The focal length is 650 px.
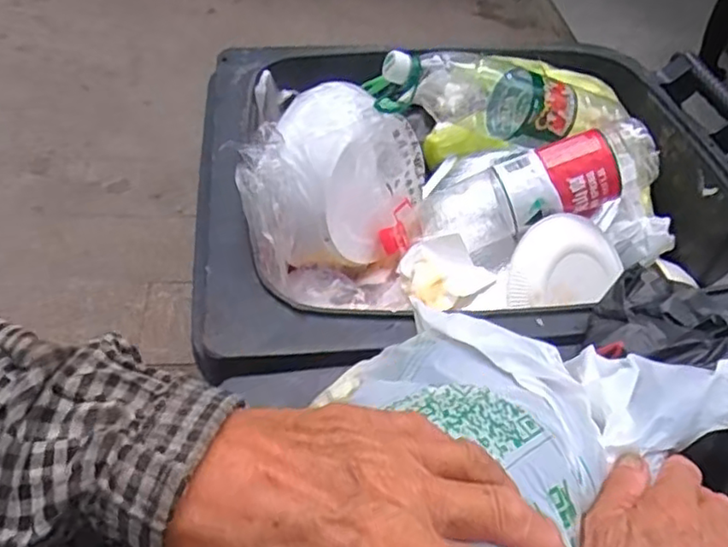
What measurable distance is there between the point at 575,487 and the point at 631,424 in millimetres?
76

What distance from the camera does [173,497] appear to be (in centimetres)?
22.0

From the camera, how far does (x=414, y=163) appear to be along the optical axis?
30.62 inches

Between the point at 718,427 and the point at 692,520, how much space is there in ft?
0.334

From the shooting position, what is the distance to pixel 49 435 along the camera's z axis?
0.765ft

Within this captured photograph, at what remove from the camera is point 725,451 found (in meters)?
0.425

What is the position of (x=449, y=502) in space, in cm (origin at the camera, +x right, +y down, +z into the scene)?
(3.3, 8.9, 25.2)

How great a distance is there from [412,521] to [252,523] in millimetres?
57

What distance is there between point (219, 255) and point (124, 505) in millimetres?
423

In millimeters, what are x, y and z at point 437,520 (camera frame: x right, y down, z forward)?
(28, 95, 248)

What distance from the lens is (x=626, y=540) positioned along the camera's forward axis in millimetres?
336

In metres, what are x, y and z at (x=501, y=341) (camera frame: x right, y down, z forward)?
(0.090, 0.044, 0.422)

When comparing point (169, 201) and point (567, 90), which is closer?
point (567, 90)

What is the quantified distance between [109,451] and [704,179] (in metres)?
0.777

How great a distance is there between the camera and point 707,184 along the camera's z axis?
783mm

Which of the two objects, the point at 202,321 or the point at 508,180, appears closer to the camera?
the point at 202,321

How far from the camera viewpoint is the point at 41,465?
0.751 feet

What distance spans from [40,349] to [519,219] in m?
0.566

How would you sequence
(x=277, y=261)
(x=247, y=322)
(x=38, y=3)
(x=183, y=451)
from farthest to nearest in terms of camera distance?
1. (x=38, y=3)
2. (x=277, y=261)
3. (x=247, y=322)
4. (x=183, y=451)

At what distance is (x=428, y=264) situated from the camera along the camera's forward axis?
730 millimetres

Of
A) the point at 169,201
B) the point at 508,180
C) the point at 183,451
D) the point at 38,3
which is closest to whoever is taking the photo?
the point at 183,451

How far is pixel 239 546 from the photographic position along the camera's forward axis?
225 mm

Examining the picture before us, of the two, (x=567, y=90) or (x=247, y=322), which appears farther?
(x=567, y=90)
